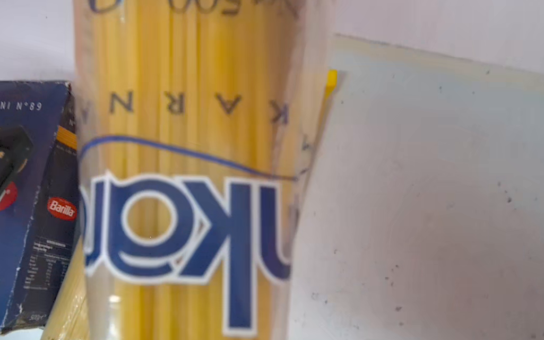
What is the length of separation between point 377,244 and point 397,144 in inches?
3.01

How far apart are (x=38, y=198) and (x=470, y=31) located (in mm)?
314

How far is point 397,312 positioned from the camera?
273 millimetres

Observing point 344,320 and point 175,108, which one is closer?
point 175,108

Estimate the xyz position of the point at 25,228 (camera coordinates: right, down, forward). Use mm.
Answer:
(-188, 41, 234)

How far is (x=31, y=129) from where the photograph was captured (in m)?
0.268

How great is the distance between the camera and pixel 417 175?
1.002ft

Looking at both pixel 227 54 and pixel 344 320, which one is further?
pixel 344 320

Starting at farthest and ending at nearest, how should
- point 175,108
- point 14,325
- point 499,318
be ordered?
point 499,318 > point 14,325 > point 175,108

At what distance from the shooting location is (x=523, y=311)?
0.274 m

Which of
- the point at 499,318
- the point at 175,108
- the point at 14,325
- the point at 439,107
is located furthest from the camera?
the point at 439,107

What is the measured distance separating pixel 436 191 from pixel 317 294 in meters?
0.112

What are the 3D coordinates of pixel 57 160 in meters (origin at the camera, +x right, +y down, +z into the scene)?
(-0.180, -0.008, 0.268)

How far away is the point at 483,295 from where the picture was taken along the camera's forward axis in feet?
0.908

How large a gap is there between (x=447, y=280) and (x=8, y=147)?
0.958 feet

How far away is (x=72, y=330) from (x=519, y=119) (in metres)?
0.368

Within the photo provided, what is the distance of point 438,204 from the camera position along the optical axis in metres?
0.298

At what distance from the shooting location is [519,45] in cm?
26.1

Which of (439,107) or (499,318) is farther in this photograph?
(439,107)

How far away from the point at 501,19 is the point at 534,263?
0.147m

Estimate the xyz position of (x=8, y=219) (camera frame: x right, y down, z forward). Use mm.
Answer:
(-207, 36, 238)

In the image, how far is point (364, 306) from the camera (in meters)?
0.274

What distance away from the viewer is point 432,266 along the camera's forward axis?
11.15 inches
